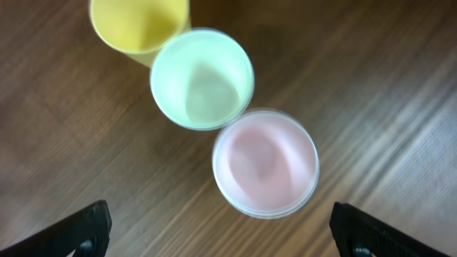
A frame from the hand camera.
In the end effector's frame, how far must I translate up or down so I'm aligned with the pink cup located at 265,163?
down by 0.067 m
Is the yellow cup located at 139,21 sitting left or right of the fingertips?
left
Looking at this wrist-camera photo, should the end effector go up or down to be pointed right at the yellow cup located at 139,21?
up
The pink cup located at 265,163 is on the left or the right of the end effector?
right
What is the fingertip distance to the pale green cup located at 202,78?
0.184 m
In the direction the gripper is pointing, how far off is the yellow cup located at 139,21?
0.188 m
